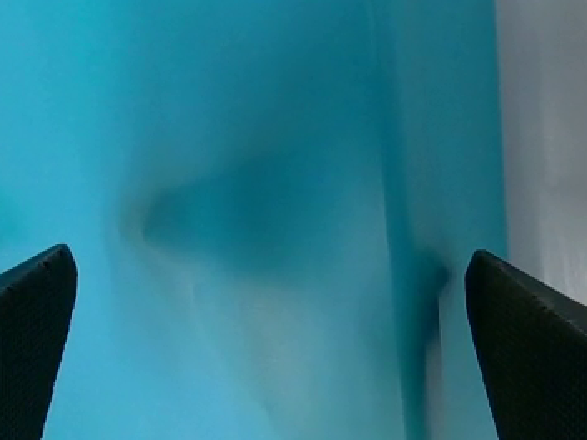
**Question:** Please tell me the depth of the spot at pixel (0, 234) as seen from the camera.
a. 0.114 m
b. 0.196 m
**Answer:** b

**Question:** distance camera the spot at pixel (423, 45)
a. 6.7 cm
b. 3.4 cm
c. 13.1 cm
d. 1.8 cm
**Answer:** c

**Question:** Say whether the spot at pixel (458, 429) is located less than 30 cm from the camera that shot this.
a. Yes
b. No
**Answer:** a

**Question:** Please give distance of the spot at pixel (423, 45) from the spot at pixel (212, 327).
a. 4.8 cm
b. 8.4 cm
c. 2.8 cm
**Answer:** b

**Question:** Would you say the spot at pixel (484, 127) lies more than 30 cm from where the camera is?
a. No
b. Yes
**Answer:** a

